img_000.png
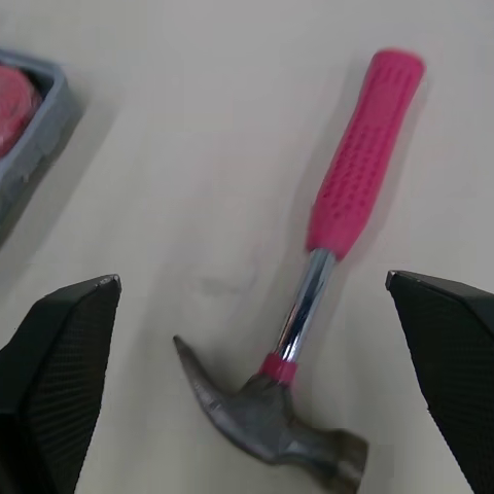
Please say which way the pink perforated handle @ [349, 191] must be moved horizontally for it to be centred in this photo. left
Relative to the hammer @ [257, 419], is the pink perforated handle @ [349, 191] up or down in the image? up
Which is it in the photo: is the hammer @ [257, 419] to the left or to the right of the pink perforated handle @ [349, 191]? left
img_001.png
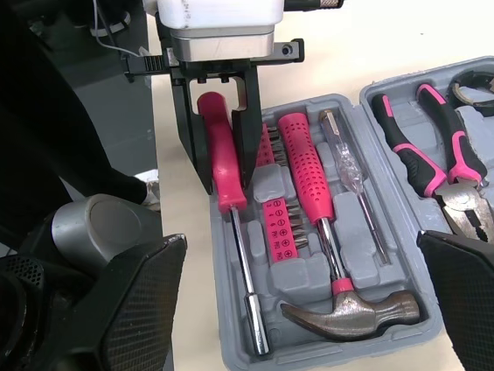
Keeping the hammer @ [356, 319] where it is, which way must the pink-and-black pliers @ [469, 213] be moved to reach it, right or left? left
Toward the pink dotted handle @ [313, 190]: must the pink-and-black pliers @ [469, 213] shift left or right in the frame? left
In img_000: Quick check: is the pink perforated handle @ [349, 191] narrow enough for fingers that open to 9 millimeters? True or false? false
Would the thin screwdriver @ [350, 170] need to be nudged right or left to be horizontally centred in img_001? left
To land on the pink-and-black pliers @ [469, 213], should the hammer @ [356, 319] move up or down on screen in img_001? up
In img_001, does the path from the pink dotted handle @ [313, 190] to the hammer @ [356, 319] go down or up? down
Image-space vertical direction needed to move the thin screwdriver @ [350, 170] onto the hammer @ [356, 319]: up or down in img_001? down
